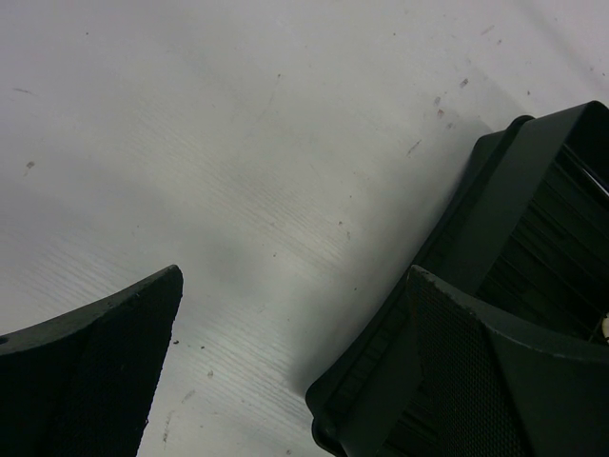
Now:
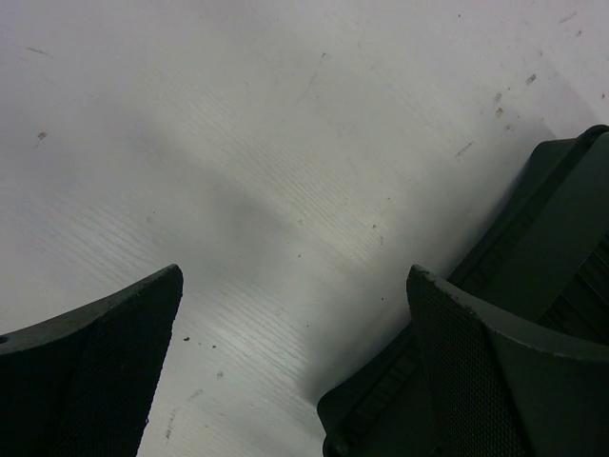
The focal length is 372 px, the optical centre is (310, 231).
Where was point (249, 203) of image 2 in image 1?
[224, 211]
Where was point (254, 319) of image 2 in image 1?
[238, 318]
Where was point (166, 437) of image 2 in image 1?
[164, 440]
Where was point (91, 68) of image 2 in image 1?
[73, 102]
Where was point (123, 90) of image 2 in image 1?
[102, 120]
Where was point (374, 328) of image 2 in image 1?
[351, 317]
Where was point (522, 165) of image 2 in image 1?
[467, 157]
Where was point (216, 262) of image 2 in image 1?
[198, 267]
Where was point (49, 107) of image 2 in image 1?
[35, 139]
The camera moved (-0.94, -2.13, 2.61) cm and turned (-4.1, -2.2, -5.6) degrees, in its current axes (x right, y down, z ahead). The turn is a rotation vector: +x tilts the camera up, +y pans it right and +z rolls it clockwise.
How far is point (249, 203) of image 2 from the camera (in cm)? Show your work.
Match in image 1: (224, 211)
Lens distortion: small
Corrected for the turn = (224, 211) rotated by (4.1, 2.2, 5.6) degrees = (242, 177)
Disparity in y = 177 − 203 = -26 px
Pixels from centre = 177 − 231 = -54 px
Depth = (focal length × move down − pixels from centre × move ahead) ÷ disparity = (372 × (-2.13) − (-54) × 2.61) ÷ (-26) = (-792.36 − (-140.94)) ÷ (-26) = -651.42 ÷ (-26) = 25.1 cm
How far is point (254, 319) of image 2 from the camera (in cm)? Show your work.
Match in image 1: (238, 318)
Lens distortion: small
Corrected for the turn = (238, 318) rotated by (4.1, 2.2, 5.6) degrees = (247, 283)
Disparity in y = 283 − 319 = -36 px
Pixels from centre = 283 − 231 = 52 px
Depth = (focal length × move down − pixels from centre × move ahead) ÷ disparity = (372 × (-2.13) − 52 × 2.61) ÷ (-36) = (-792.36 − 135.72) ÷ (-36) = -928.08 ÷ (-36) = 25.8 cm
